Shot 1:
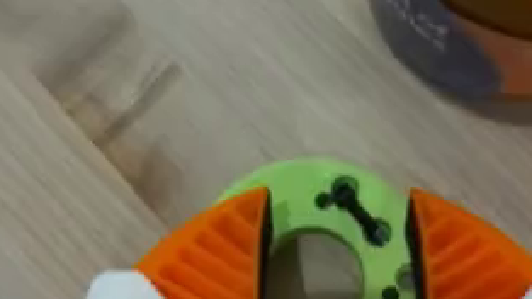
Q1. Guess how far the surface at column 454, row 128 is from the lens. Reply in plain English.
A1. From the viewpoint of this photo, the surface at column 454, row 128 is 0.239 meters away.

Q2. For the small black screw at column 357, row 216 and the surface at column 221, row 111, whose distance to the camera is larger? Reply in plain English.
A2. Given the small black screw at column 357, row 216 and the surface at column 221, row 111, the farther one from the lens is the surface at column 221, row 111.

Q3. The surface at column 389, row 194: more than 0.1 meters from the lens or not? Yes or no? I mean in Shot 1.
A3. Yes.

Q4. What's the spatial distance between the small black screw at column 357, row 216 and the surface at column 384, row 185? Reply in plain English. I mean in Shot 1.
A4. The straight-line distance between the small black screw at column 357, row 216 and the surface at column 384, row 185 is 0.015 meters.

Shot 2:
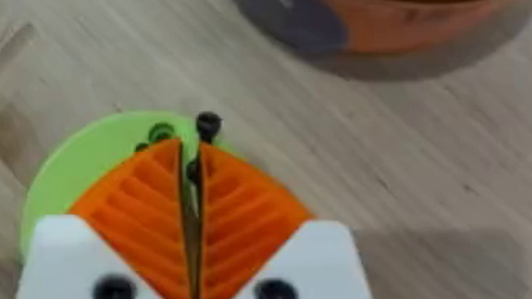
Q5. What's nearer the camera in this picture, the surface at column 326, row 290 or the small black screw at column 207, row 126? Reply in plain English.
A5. Of the surface at column 326, row 290 and the small black screw at column 207, row 126, the shallower in depth is the surface at column 326, row 290.

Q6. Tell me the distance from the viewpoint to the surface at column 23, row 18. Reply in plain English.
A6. The surface at column 23, row 18 is at a depth of 0.226 meters.

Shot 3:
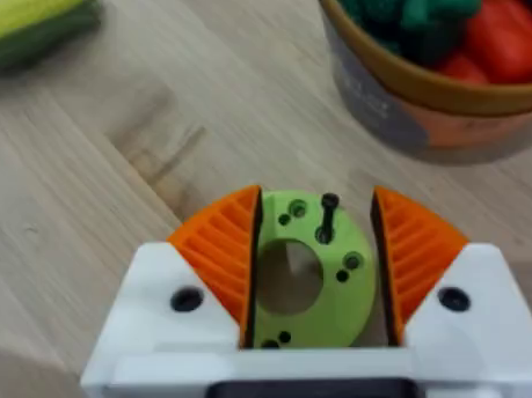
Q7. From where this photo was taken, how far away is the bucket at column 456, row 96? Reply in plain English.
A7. The depth of the bucket at column 456, row 96 is 0.145 meters.

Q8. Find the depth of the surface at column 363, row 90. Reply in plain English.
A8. The distance from the camera to the surface at column 363, row 90 is 0.185 meters.

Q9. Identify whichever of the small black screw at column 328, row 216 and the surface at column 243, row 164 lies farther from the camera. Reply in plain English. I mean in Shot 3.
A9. Of the small black screw at column 328, row 216 and the surface at column 243, row 164, the one farther from the camera is the surface at column 243, row 164.

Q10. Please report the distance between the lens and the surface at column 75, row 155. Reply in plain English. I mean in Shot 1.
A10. Seen from the camera, the surface at column 75, row 155 lies at a depth of 0.252 meters.

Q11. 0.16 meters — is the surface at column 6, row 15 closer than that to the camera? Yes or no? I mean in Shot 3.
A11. No.

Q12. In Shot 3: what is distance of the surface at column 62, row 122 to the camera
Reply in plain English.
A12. The z-distance from the camera to the surface at column 62, row 122 is 0.265 meters.

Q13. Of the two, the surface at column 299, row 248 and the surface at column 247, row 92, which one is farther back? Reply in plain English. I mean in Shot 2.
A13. Of the pair the surface at column 299, row 248 and the surface at column 247, row 92, the one farther out is the surface at column 247, row 92.

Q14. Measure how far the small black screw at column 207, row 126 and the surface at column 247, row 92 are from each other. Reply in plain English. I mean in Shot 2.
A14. The distance of the small black screw at column 207, row 126 from the surface at column 247, row 92 is about 0.024 meters.

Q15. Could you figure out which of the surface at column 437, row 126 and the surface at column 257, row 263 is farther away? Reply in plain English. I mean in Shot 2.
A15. Of the surface at column 437, row 126 and the surface at column 257, row 263, the one farther from the camera is the surface at column 437, row 126.

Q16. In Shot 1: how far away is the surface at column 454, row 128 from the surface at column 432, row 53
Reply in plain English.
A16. The distance from the surface at column 432, row 53 to the surface at column 454, row 128 is 0.040 meters.

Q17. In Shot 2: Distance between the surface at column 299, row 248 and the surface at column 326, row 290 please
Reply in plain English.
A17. The surface at column 299, row 248 and the surface at column 326, row 290 sit about 0.017 meters from each other.

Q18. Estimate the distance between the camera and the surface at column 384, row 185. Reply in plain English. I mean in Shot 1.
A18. Relative to the camera, the surface at column 384, row 185 sits at a depth of 0.218 meters.

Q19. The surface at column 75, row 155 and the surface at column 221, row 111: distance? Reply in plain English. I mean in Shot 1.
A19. The segment joining the surface at column 75, row 155 and the surface at column 221, row 111 has a length of 0.059 meters.

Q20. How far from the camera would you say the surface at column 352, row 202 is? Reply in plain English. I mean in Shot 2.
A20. Measured from the camera, the surface at column 352, row 202 is 0.227 meters away.

